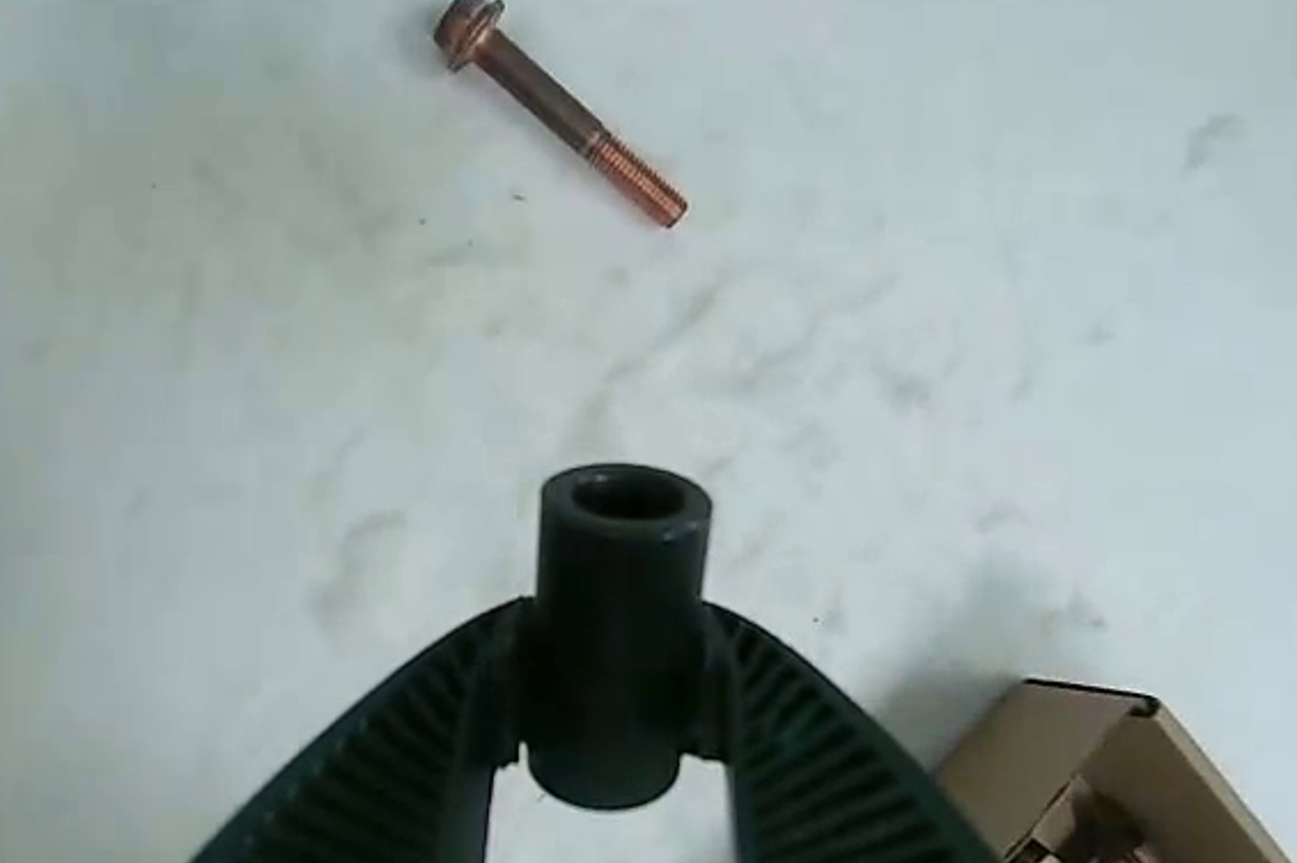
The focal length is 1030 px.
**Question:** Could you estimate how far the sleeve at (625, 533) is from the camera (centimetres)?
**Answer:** 11.7

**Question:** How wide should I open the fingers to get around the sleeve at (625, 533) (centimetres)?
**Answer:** 2.3

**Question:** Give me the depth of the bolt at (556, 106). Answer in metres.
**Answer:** 0.261

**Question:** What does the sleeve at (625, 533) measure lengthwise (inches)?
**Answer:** 1.7

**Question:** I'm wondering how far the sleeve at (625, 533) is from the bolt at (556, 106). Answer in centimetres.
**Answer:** 17.7

